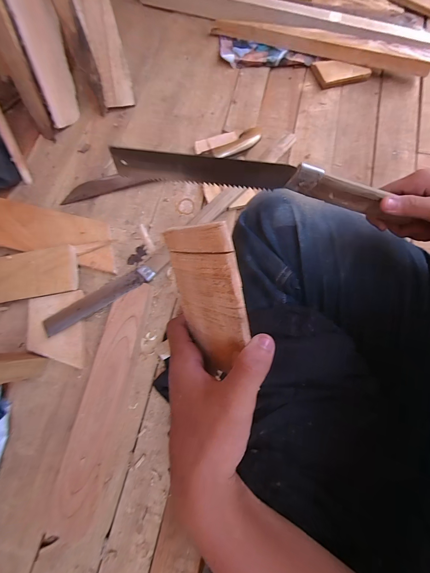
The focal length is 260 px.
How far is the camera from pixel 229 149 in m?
0.532

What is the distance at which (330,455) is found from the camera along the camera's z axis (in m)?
0.265

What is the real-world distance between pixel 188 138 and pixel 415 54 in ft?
1.735

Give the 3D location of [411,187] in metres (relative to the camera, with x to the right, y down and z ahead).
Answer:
(0.191, -0.096, 0.253)

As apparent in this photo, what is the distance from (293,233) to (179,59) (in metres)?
0.626

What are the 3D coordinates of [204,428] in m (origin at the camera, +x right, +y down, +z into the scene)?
(-0.007, 0.088, 0.161)

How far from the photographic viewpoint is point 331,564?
0.175 meters

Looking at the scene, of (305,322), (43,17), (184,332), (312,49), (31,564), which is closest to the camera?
(184,332)

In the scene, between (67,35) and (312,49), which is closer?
(67,35)

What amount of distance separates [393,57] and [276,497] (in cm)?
84.1

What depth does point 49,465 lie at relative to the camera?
403mm

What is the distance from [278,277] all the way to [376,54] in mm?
640

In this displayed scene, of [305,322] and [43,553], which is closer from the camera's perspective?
[305,322]

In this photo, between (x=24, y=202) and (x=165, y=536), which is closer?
(x=165, y=536)

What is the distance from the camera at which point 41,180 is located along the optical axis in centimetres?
55.1

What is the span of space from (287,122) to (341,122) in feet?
0.390

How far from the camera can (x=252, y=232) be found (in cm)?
33.3

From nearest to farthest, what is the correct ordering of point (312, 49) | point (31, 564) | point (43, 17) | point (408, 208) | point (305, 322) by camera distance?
point (408, 208)
point (305, 322)
point (31, 564)
point (43, 17)
point (312, 49)

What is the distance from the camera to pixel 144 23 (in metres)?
0.687

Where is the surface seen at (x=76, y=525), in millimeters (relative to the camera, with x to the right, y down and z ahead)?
(-197, 340, 371)

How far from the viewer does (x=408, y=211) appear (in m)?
0.244

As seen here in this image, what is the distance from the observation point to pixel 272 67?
63.7 cm

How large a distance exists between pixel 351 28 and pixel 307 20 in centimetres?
10.4
